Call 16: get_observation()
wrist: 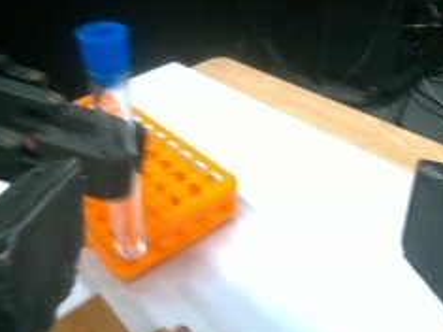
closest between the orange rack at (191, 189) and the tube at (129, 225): The tube
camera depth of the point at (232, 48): 176.1 cm
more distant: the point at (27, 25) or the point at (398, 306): The point at (27, 25)
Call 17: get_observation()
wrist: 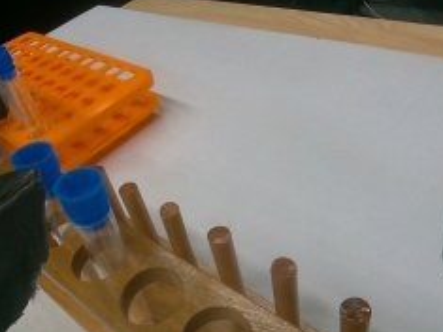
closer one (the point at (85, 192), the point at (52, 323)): The point at (85, 192)
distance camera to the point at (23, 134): 31.2 cm
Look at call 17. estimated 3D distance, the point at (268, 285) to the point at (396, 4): 191.3 cm
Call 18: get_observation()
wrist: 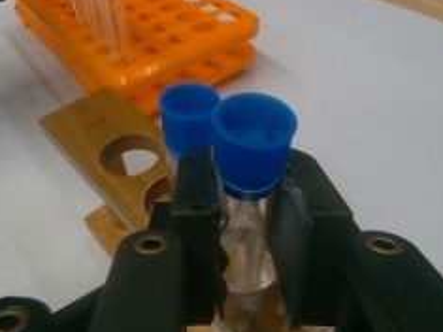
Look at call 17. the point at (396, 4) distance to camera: 181.7 cm
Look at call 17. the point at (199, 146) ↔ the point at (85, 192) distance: 20.3 cm
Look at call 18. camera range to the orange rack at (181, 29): 29.3 cm
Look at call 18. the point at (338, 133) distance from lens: 27.9 cm
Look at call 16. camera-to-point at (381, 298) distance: 30.8 cm
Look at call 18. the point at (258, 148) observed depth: 7.2 cm
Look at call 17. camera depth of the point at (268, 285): 23.4 cm
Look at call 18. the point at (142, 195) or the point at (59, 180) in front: The point at (142, 195)
